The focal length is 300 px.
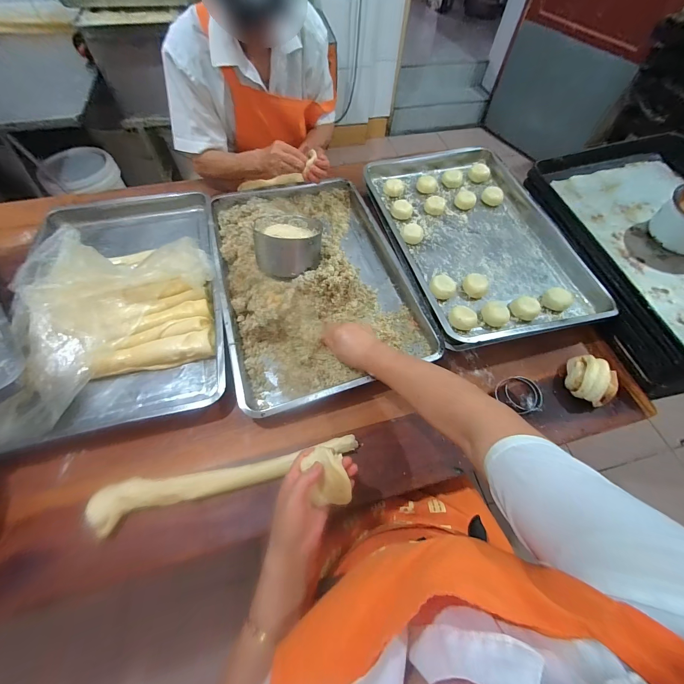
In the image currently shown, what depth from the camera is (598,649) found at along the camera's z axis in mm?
158

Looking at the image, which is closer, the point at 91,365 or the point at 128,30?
the point at 91,365

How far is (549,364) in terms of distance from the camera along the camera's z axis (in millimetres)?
616

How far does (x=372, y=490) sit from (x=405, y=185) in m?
0.774

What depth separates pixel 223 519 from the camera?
466 mm

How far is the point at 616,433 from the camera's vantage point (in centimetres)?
120.9

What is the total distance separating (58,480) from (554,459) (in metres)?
0.706

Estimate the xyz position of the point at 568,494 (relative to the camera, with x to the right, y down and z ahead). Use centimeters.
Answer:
(17.8, 11.9, 23.6)

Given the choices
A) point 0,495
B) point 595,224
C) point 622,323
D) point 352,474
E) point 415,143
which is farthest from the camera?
point 415,143

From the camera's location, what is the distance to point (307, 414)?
549mm

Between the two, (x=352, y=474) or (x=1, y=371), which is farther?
(x=1, y=371)

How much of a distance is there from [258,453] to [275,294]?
0.301 m

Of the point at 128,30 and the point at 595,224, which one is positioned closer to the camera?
the point at 595,224

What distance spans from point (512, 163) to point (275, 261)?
217.7 centimetres

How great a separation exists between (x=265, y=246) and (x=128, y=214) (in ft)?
1.536

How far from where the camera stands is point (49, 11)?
58.86 inches

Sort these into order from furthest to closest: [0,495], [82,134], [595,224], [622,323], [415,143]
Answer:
[415,143], [82,134], [595,224], [622,323], [0,495]

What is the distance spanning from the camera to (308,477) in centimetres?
38.7

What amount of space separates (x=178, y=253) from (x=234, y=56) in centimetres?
46.6

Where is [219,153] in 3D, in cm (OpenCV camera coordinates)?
(-30.8, -47.3, 75.7)

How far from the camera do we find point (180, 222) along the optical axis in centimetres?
79.7

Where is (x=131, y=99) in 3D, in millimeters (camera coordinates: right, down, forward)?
(-968, -1111, 1381)

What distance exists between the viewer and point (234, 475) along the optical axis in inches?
19.80
